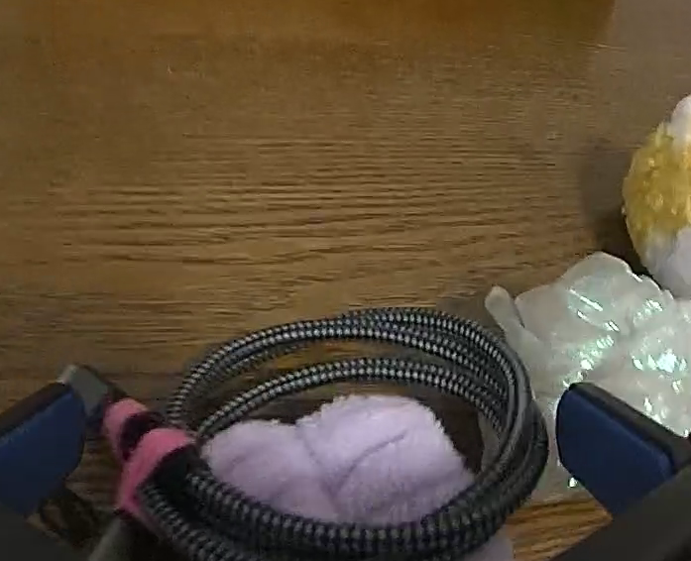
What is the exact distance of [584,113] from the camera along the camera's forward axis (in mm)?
290

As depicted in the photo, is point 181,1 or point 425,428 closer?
point 425,428

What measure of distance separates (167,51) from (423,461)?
19.2cm

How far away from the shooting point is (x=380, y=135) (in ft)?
0.851

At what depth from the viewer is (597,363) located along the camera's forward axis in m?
0.165

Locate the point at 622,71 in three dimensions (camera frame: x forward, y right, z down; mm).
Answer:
(314, 128, -94)

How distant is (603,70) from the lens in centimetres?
31.1

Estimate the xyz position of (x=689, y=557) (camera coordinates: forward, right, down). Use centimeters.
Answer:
(7.4, 3.9, 3.3)

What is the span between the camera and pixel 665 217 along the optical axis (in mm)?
216

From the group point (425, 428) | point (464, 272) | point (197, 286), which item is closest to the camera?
point (425, 428)

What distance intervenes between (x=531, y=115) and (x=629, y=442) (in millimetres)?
194

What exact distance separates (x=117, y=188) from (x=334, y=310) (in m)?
0.079

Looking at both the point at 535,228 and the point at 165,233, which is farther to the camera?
the point at 535,228

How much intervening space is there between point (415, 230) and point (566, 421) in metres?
0.113

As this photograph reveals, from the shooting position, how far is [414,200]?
24.5 centimetres

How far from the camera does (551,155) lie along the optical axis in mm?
271

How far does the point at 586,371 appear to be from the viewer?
0.164m

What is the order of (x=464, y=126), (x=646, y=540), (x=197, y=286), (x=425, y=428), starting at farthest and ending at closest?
1. (x=464, y=126)
2. (x=197, y=286)
3. (x=425, y=428)
4. (x=646, y=540)

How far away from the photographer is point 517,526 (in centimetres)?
18.7

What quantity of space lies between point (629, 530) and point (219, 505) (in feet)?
0.266

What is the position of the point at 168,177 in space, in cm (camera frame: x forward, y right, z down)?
(23.2, -5.7, -3.3)

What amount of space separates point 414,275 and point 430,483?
0.094 metres
